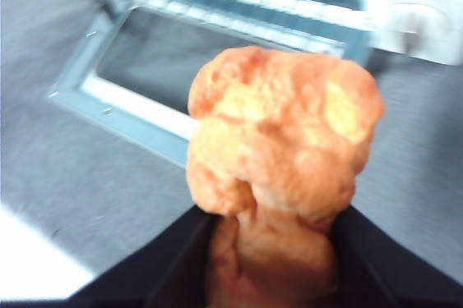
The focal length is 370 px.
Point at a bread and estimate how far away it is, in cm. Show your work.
Location: (278, 148)
Edges: (186, 175), (353, 180)
Size in pixels = sqrt((353 - 186)**2 + (180 - 175)**2) = 167 px
Real size ~ 4.1 cm
Distance = focal length * real size / size in pixels = 370 * 4.1 / 167 = 9.1 cm
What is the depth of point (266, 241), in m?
0.085
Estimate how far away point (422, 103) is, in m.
0.316
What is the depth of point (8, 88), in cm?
48.0
